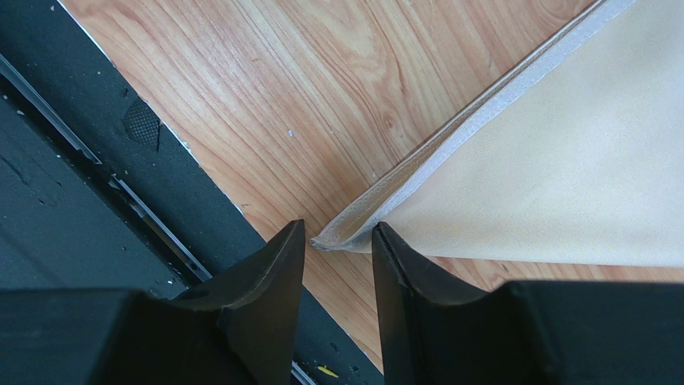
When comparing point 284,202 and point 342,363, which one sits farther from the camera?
point 342,363

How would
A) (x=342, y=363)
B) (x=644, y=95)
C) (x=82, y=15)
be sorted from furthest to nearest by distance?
(x=342, y=363)
(x=644, y=95)
(x=82, y=15)

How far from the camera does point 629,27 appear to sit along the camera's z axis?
0.470ft

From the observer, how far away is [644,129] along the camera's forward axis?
15.2 cm

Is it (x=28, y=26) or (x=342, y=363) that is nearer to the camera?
(x=28, y=26)

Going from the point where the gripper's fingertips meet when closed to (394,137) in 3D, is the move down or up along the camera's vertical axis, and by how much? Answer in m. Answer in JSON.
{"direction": "up", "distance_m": 0.040}

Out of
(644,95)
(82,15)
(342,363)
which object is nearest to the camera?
(82,15)

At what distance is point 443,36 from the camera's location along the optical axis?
5.51 inches

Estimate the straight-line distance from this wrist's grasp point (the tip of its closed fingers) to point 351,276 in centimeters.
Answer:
2.6

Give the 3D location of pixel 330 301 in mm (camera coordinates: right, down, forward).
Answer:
(-3, 52, 163)

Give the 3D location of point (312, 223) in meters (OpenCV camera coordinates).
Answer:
(-0.011, 0.014, 0.153)

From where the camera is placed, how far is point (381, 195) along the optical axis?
148mm

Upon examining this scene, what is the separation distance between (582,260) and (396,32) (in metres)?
0.139

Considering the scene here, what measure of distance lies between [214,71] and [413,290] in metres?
0.113

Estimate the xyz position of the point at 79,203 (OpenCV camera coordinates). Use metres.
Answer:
(-0.108, 0.005, 0.142)

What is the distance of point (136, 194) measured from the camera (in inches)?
6.15

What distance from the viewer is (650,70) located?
0.483ft

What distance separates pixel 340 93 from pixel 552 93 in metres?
0.091

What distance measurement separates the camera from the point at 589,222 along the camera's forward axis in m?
0.160

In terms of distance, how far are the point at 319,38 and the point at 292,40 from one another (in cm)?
1.1

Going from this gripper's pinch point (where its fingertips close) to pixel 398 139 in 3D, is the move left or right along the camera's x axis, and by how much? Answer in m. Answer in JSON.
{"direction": "right", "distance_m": 0.027}

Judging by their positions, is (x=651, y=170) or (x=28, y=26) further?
(x=651, y=170)

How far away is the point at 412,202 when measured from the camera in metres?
0.151

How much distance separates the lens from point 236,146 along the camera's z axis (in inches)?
5.63

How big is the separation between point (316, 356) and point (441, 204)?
0.107 metres

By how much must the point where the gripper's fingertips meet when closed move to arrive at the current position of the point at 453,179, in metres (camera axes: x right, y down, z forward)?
(0.051, -0.022, 0.001)

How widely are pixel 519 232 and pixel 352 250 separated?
0.078 metres
